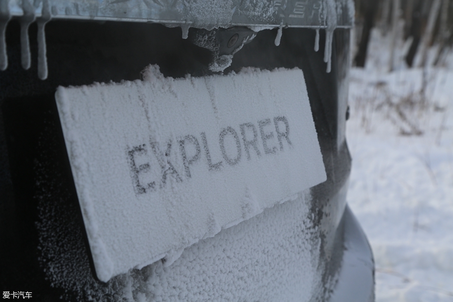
By my estimate, the white rectangular plate is 52.1 centimeters from the camera.
Measured point to point, point <203, 108> and the white rectangular plate at <185, 157> are 5.7 centimeters apart.
In this image, the depth of point <224, 35> is roughly 53.8 centimeters.
Looking through the camera, point <201, 20> is about 50.5 centimeters away.
Between point <94, 199> and point <203, 108>, the one more in the foreground is point <94, 199>.
